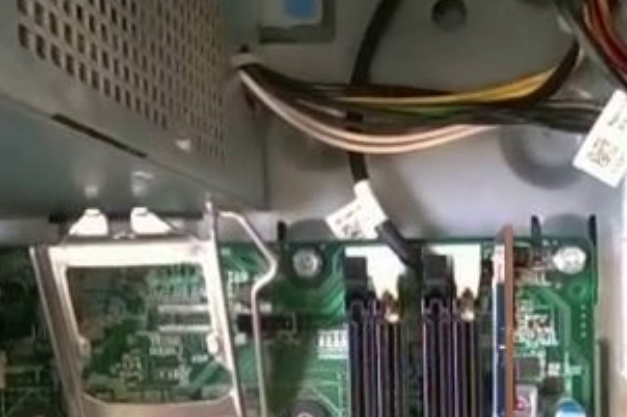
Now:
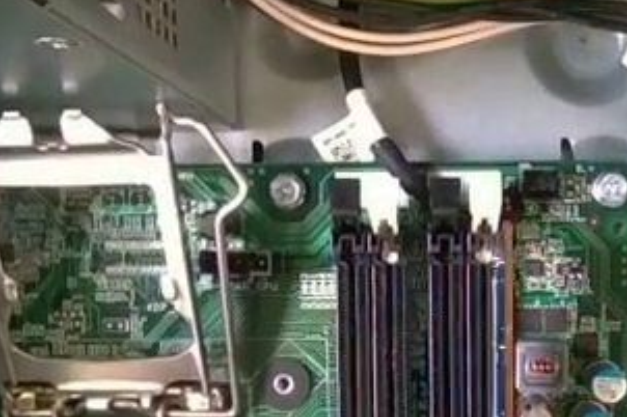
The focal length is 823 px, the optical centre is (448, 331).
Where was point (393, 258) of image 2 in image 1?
[394, 318]
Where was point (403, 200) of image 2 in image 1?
[402, 270]
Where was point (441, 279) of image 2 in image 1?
[433, 334]
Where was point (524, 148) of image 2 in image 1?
[500, 224]
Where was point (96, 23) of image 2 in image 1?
[170, 158]
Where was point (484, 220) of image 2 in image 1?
[467, 289]
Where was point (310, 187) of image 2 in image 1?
[325, 260]
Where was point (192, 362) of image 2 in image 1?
[231, 404]
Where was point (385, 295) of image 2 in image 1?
[387, 348]
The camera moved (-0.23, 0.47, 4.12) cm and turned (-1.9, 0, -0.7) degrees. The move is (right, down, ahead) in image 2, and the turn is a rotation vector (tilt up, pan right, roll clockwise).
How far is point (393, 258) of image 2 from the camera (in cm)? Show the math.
Same point in image 1: (394, 318)
Lens distortion: small
Corrected for the turn = (394, 318) rotated by (1.9, 0, 0.7) degrees = (394, 290)
Shift in y = 290 - 258 = 32 px
Pixels from centre = 290 - 331 = -41 px
Depth = (focal length * move down - pixels from centre * move ahead) / shift = (823 * 0.47 - (-41) * 4.12) / 32 = (386.81 - (-168.92)) / 32 = 555.73 / 32 = 17.4 cm
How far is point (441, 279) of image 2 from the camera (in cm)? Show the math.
Same point in image 1: (433, 334)
Lens distortion: small
Corrected for the turn = (433, 334) rotated by (1.9, 0, 0.7) degrees = (433, 307)
Shift in y = 307 - 279 = 28 px
Pixels from centre = 307 - 331 = -24 px
Depth = (focal length * move down - pixels from centre * move ahead) / shift = (823 * 0.47 - (-24) * 4.12) / 28 = (386.81 - (-98.88)) / 28 = 485.69 / 28 = 17.3 cm
